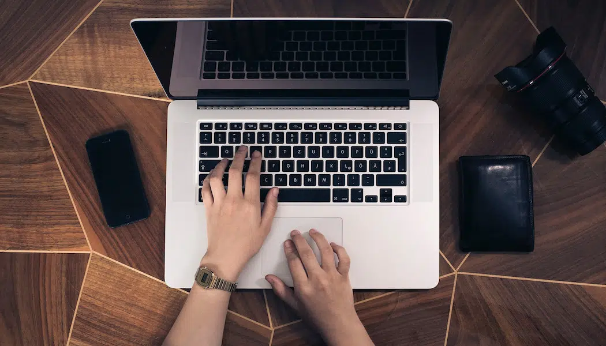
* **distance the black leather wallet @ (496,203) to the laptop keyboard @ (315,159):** 9.5in
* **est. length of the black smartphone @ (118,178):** 4.9in
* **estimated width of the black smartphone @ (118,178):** 2.3in
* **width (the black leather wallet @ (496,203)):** 3.7in
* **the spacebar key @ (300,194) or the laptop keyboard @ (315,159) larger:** The laptop keyboard
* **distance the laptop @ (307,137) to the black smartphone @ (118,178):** 10.5in
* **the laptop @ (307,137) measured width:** 14.9in
